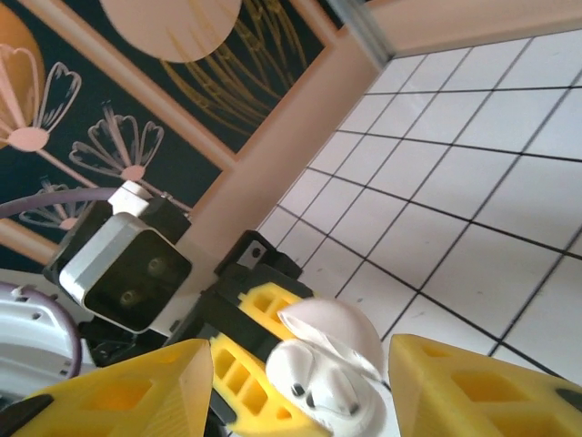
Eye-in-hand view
Given a maximum fingertip travel of 2 cm, is the charging case at [326, 369] out of reach of the gripper? Reply YES or NO.

YES

What direction should the gripper shift laterally to get farther from the lid?

Left

